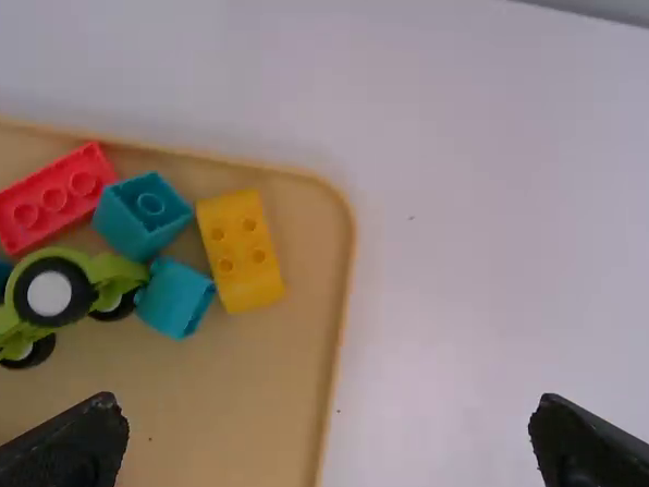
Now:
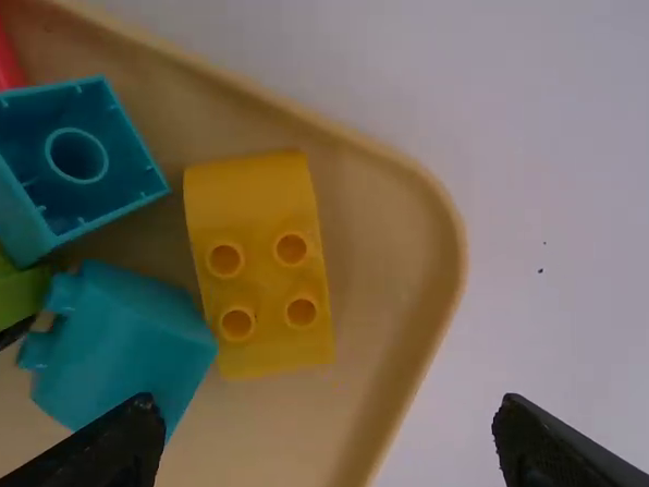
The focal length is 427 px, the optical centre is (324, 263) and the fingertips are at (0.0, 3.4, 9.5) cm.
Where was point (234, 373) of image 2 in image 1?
[231, 295]
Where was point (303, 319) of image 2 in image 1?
[259, 260]
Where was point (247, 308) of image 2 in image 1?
[230, 258]
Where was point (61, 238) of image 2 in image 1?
[151, 234]
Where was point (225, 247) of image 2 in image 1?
[217, 229]
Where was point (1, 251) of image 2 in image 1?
[125, 255]
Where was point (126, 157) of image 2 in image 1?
[172, 201]
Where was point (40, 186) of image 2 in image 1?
[139, 216]
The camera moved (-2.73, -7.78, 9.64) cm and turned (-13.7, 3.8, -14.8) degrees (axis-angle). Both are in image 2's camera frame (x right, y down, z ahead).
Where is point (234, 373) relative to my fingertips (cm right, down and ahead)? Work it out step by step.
In image 1: (231, 295)
Lens distortion: small
Without the rotation = (231, 295) rotated by (13.7, -3.8, 14.8) degrees = (207, 163)
Parallax in y = 163 - 373 = -210 px
Pixels from centre = 163 - 263 = -100 px
Depth = (focal length · move down - pixels from centre · move ahead) / parallax = (427 · (-7.78) - (-100) · 9.64) / (-210) = (-3322.06 - (-964)) / (-210) = -2358.06 / (-210) = 11.2 cm
Right of the camera = (x - centre x) · depth / focal length = (234 - 324) · 11.2 / 427 = -2.4 cm
Down from the camera = (y - centre y) · depth / focal length = (373 - 263) · 11.2 / 427 = 2.9 cm
Offset = (right, down, depth) - fingertips = (-2.4, 2.9, 11.2) - (0.0, 3.4, 9.5) = (-2.4, -0.5, 1.7) cm
Between the fingers? no
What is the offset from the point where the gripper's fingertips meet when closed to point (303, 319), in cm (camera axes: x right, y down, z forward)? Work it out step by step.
In image 1: (259, 260)
Lens distortion: small
Without the rotation = (259, 260) rotated by (13.7, -3.8, 14.8) degrees = (244, 135)
Parallax in y = 135 - 319 = -184 px
Pixels from centre = 135 - 263 = -128 px
Depth = (focal length · move down - pixels from centre · move ahead) / parallax = (427 · (-7.78) - (-128) · 9.64) / (-184) = (-3322.06 - (-1233.92)) / (-184) = -2088.14 / (-184) = 11.3 cm
Right of the camera = (x - centre x) · depth / focal length = (303 - 324) · 11.3 / 427 = -0.6 cm
Down from the camera = (y - centre y) · depth / focal length = (319 - 263) · 11.3 / 427 = 1.5 cm
Offset = (right, down, depth) - fingertips = (-0.6, 1.5, 11.3) - (0.0, 3.4, 9.5) = (-0.6, -1.9, 1.8) cm
Between the fingers? no
